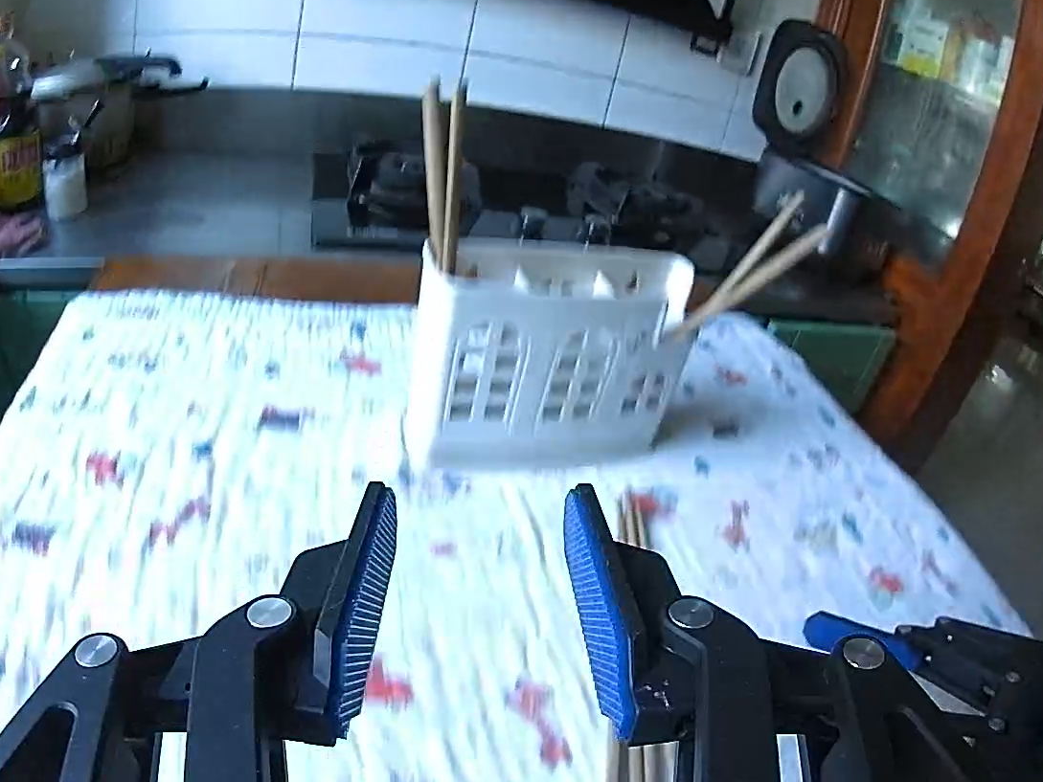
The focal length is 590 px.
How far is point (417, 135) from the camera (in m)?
1.10
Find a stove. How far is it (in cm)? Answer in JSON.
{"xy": [370, 192], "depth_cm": 85.6}
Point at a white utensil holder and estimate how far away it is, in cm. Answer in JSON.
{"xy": [540, 361], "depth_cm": 36.2}
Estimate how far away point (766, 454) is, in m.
0.48
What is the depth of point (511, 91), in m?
1.12
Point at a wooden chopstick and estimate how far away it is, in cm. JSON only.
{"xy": [434, 145], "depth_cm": 29.3}
